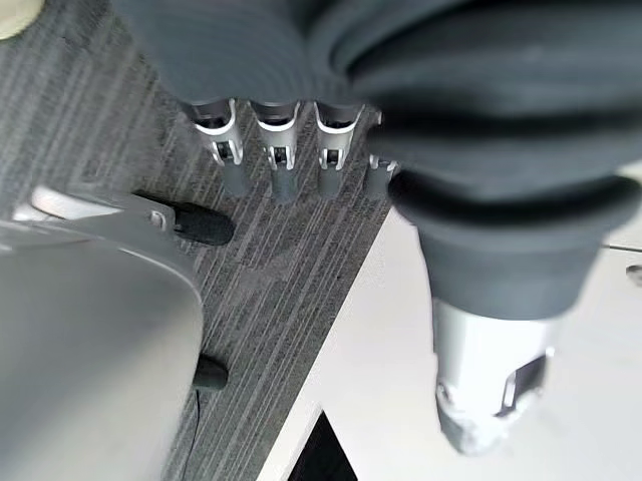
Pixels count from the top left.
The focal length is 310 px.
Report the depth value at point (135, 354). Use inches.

6.7 in.

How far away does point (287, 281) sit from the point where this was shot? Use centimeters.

68.3 cm.

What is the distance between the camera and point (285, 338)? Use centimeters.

70.6 cm.

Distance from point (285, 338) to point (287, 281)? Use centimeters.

13.3 cm.

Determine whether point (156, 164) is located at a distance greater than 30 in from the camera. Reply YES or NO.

NO.

